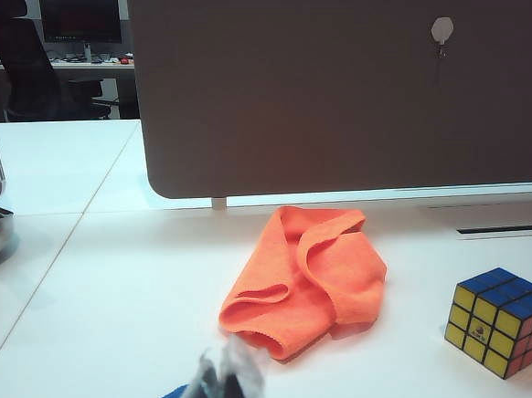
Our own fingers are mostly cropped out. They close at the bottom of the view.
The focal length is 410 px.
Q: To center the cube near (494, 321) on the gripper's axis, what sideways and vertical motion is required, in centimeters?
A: Right 19 cm, down 15 cm
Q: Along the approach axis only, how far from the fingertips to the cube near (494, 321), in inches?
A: About 7 in
